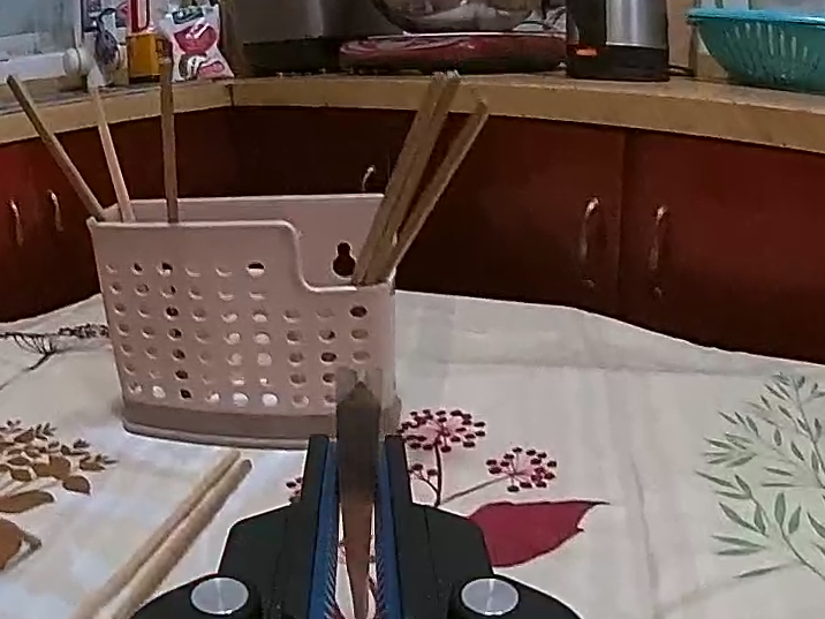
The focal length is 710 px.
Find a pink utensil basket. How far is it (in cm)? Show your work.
Position in the image: (237, 316)
Endpoints: (240, 197), (247, 445)
Apparent size = √((247 − 240)² + (445 − 197)²) = 248 px
True size ≈ 15.8 cm
Depth = focal length × true size / apparent size = 710 × 15.8 / 248 = 45.2 cm
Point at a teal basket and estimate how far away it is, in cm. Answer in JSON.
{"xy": [781, 51], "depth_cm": 79.8}
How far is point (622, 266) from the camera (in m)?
0.757
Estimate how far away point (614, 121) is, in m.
0.707
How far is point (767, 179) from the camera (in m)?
0.614
